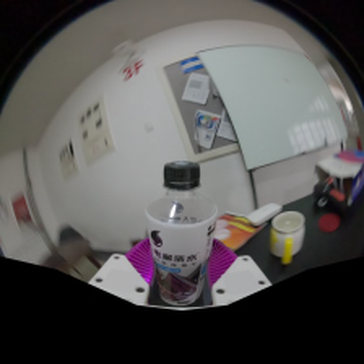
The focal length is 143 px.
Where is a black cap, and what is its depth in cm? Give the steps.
Location: (181, 174)
Edges: (164, 175), (199, 175)
Apparent span = 199 - 164 = 35 px
True span ≈ 2.4 cm
Depth = focal length · true span / apparent span = 143 · 2.4 / 35 = 9.8 cm
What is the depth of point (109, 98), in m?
1.24
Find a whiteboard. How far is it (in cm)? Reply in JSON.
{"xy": [277, 101], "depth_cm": 60.0}
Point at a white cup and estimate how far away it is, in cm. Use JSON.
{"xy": [288, 226], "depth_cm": 24.3}
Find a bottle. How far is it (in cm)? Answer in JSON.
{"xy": [181, 236], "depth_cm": 9.1}
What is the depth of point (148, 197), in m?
1.40
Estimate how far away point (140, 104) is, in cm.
119.8
